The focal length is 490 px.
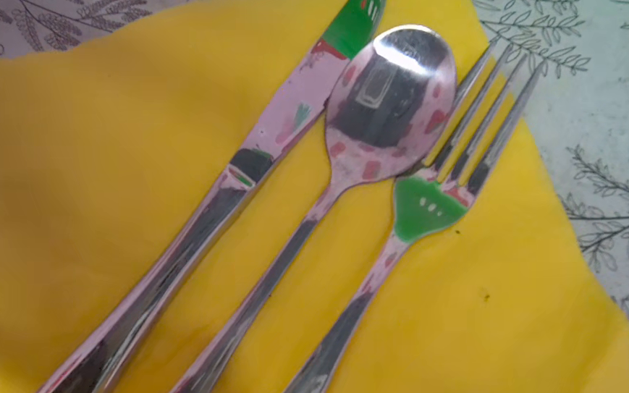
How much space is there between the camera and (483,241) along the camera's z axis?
0.143 m

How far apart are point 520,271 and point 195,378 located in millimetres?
94

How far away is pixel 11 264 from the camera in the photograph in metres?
0.136

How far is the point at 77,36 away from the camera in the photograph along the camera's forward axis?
0.576 ft

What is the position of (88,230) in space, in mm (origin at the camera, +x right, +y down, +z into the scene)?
(-68, 10, 141)

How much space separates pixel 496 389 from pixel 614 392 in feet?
0.094

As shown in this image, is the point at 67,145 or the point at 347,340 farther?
the point at 67,145

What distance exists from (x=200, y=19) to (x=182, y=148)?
1.80 inches

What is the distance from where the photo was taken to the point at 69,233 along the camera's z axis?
0.461 feet

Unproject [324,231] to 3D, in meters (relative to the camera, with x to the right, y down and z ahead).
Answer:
(0.002, 0.010, 0.143)

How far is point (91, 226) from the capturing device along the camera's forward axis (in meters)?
0.142

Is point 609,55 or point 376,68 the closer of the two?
point 376,68

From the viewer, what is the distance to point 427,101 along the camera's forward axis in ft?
0.478

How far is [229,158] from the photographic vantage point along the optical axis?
0.500 feet

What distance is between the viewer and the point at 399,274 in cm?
13.7

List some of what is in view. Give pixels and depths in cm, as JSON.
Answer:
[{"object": "bright yellow square paper napkin", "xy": [9, 205], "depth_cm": 14.4}]

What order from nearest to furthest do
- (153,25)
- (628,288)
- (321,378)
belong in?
(321,378) < (628,288) < (153,25)

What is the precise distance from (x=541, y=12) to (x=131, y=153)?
14.4 centimetres
